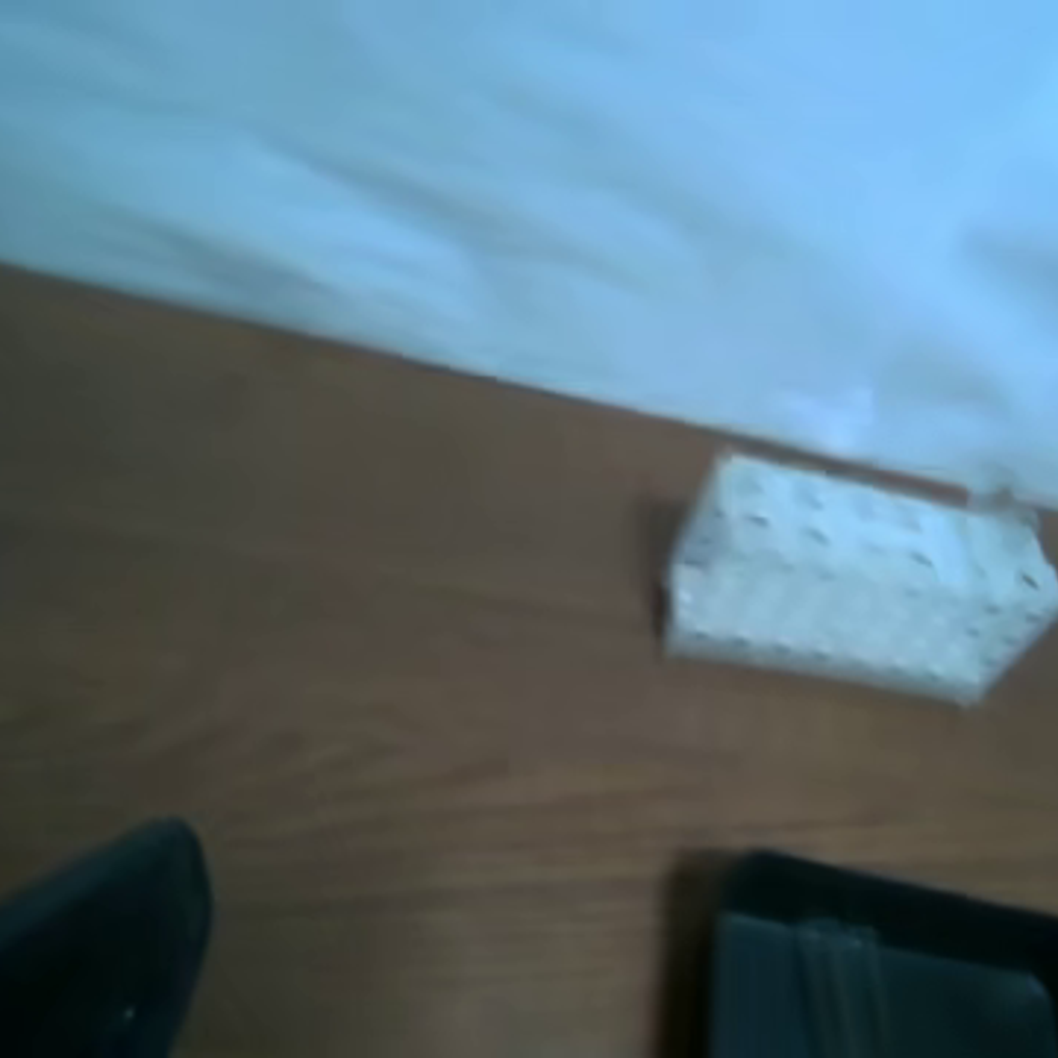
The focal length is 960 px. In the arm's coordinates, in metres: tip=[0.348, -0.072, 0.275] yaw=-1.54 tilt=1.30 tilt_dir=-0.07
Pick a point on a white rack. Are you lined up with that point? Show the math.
White rack: at (862, 577)
Spot straight below the gripper: below the picture
Error right in the picture ≈ 0.146 m
Error up in the picture ≈ 0.273 m
Picture right, in the arm's axes = (cos(yaw), sin(yaw)) = (cos(-1.54), sin(-1.54)) = (0.031, -1.000)
Picture up, in the arm's axes = (-sin(yaw), cos(yaw)) = (1.000, 0.031)
Move = error right · picture right + error up · picture up = 0.146 · (0.031, -1.000) + 0.273 · (1.000, 0.031) = (0.278, -0.138) m
Target = tip + move = (0.348, -0.072) + (0.278, -0.138) = (0.626, -0.210) m
Distance to move = √(0.278² + (-0.138)²) = 0.310 m
Lined up (within 0.02 m)? 0.310 ≥ 0.02, so no
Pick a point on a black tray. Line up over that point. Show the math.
Black tray: at (903, 956)
Spot straight below the gripper: below the picture
Error right in the picture ≈ 0.192 m
Error up in the picture ≈ 0.132 m
Picture right, in the arm's axes = (cos(yaw), sin(yaw)) = (cos(-1.54), sin(-1.54)) = (0.031, -1.000)
Picture up, in the arm's axes = (-sin(yaw), cos(yaw)) = (1.000, 0.031)
Move = error right · picture right + error up · picture up = 0.192 · (0.031, -1.000) + 0.132 · (1.000, 0.031) = (0.138, -0.188) m
Target = tip + move = (0.348, -0.072) + (0.138, -0.188) = (0.486, -0.260) m
Distance to move = √(0.138² + (-0.188)²) = 0.233 m
Lined up to begin with (within 0.02 m)? 0.233 ≥ 0.02, so no
